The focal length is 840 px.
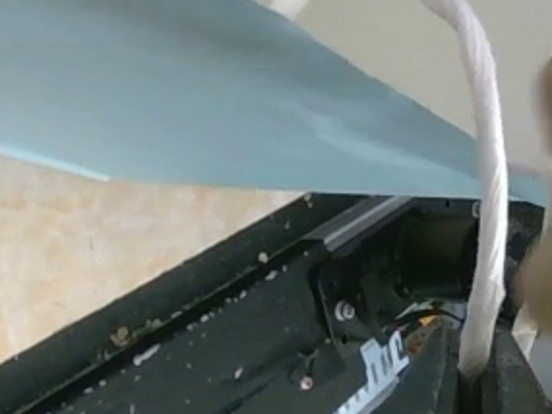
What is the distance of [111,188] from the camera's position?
443mm

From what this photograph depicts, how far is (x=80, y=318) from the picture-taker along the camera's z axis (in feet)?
1.430

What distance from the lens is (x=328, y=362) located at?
1.822 ft

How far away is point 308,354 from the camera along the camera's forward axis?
54.5 centimetres

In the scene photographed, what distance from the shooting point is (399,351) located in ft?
2.028

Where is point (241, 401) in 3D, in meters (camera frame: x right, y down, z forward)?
(-0.019, 0.115, 0.509)

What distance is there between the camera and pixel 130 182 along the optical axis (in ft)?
1.475

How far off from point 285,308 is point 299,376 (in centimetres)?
4.6

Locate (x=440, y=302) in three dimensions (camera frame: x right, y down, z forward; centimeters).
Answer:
(12.2, 7.1, 61.1)

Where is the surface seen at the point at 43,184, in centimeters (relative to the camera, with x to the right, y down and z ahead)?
(-10.3, -1.0, 41.8)

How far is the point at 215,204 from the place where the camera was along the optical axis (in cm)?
49.1

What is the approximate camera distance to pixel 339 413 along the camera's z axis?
1.878 feet

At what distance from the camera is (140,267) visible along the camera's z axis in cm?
45.9
